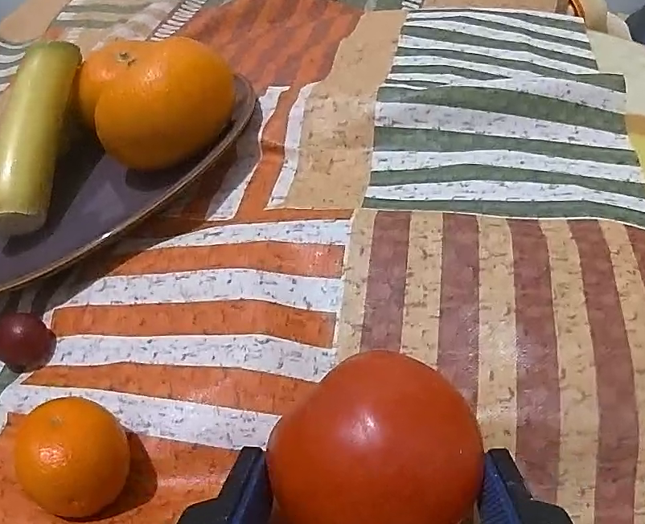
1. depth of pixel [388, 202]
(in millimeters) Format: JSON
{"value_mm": 195}
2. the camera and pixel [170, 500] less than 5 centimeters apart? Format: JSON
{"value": false}
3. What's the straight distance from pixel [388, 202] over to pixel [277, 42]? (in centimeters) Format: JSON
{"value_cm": 19.1}
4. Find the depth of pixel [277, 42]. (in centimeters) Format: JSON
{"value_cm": 32.1}
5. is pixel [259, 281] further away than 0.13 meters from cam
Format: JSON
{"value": true}
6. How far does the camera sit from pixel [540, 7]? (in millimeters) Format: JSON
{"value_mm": 392}
